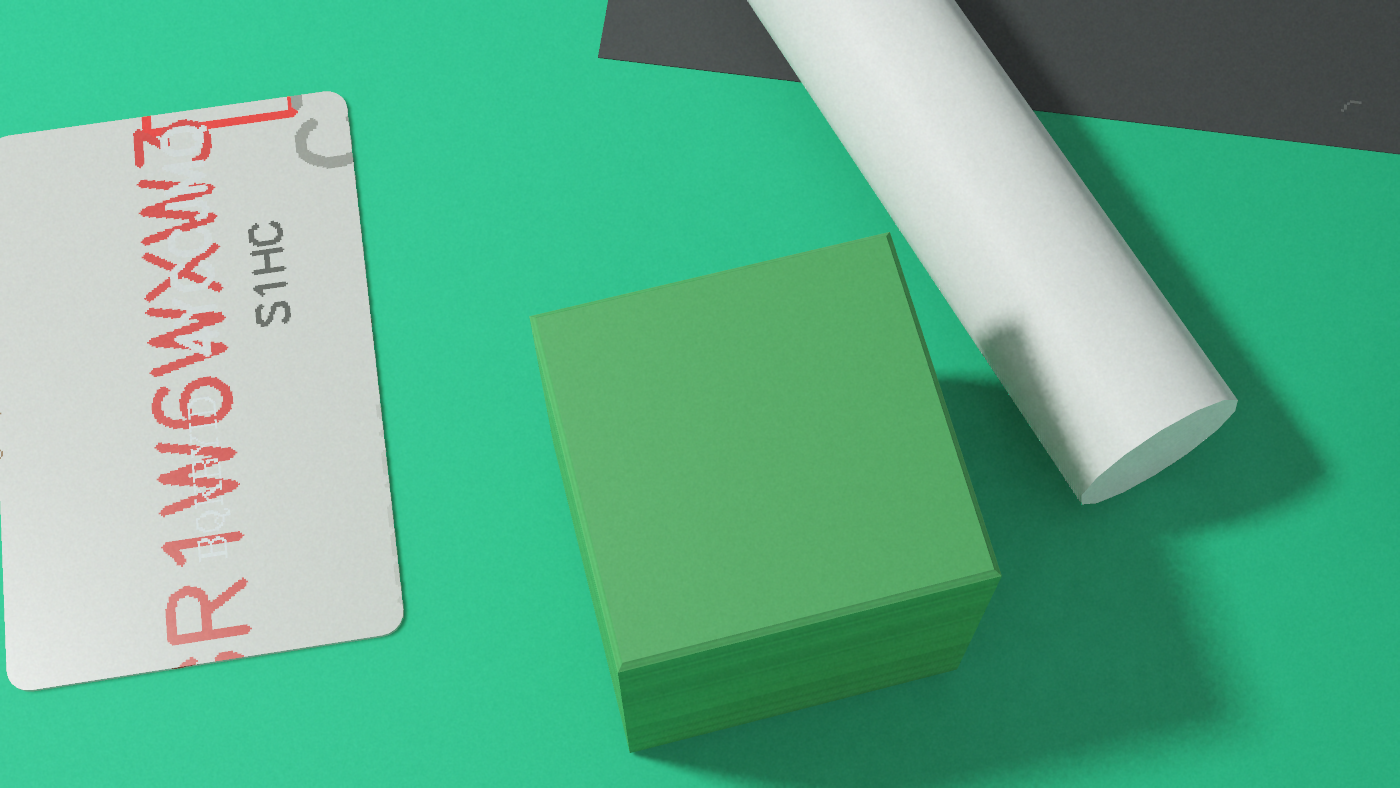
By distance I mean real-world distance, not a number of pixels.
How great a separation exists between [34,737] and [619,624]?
0.09 m

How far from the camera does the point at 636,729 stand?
26.1 centimetres

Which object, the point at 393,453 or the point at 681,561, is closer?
the point at 681,561

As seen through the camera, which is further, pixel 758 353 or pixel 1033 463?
pixel 1033 463

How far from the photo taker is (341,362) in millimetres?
294

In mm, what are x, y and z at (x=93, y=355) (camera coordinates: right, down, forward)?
(-87, -6, 294)

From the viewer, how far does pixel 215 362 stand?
294 mm

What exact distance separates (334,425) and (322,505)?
0.039 ft

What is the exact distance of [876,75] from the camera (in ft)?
0.94

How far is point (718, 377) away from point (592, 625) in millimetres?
52

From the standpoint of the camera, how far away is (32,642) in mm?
279

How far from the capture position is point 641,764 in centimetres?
27.3

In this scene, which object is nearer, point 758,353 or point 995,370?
point 758,353

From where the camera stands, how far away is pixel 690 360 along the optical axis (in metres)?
0.24

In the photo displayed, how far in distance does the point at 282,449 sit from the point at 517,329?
38 millimetres

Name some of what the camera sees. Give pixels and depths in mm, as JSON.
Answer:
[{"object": "block", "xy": [764, 489], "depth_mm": 239}]

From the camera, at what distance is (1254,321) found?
0.975 feet

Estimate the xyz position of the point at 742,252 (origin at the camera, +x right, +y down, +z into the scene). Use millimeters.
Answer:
(6, -21, 301)
